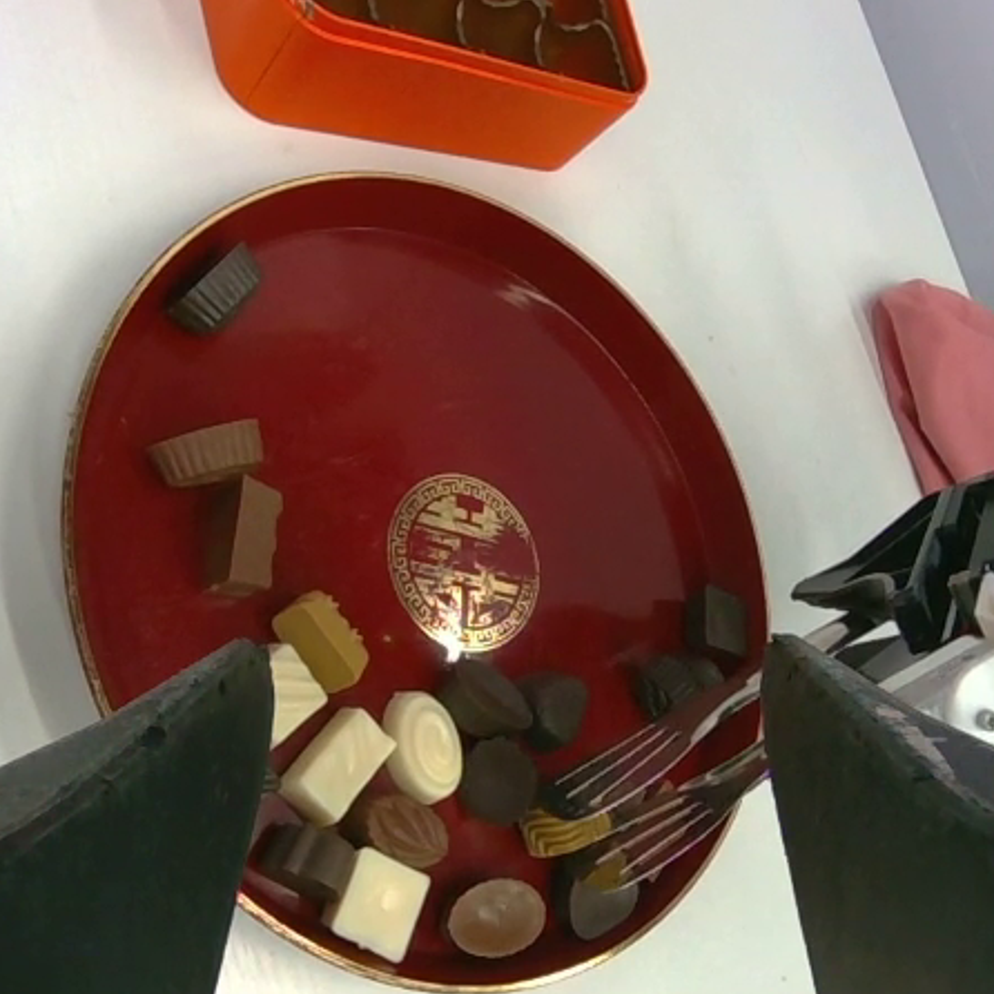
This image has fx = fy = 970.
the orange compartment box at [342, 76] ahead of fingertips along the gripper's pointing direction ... 28 centimeters
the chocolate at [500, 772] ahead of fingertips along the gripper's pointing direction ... 7 centimeters
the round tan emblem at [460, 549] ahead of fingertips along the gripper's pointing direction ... 15 centimeters
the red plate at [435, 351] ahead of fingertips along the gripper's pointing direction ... 22 centimeters
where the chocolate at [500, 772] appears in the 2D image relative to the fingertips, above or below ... below
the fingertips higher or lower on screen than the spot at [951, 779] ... higher
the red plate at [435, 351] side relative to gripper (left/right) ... left
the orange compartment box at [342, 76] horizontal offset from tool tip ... left: 7 centimeters
